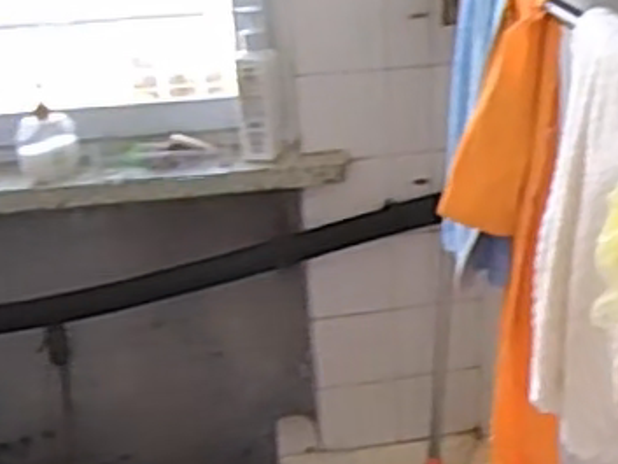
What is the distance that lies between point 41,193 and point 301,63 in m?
0.498

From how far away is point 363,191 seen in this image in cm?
182.7

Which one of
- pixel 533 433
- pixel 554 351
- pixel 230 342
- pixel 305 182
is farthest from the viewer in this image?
pixel 230 342

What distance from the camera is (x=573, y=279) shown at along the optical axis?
0.811m

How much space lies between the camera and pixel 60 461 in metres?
2.326

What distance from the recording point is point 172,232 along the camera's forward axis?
1.957 m

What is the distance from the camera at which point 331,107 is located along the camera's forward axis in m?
1.764

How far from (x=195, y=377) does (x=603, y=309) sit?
4.817 ft

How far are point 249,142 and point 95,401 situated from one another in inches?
31.07

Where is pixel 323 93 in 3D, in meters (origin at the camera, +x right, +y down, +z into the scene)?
(0.026, -0.243, 1.756)

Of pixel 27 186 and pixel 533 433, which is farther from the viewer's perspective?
pixel 27 186

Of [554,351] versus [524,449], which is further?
[524,449]

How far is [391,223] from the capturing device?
6.049 ft

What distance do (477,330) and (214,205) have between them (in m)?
0.577

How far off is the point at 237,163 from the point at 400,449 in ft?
2.198

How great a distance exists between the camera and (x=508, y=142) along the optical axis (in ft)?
3.446

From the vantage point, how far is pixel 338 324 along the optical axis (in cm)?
192.1

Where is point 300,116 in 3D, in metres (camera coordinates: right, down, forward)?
(-0.014, -0.204, 1.773)

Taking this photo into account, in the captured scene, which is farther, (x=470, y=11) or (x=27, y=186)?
(x=27, y=186)

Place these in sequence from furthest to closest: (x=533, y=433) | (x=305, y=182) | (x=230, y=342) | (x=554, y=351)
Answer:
(x=230, y=342), (x=305, y=182), (x=533, y=433), (x=554, y=351)

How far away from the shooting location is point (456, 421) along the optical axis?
1727 mm

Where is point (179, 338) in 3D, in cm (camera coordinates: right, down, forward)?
(-26.1, 21.8, 204.0)

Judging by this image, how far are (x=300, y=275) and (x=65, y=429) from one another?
679mm
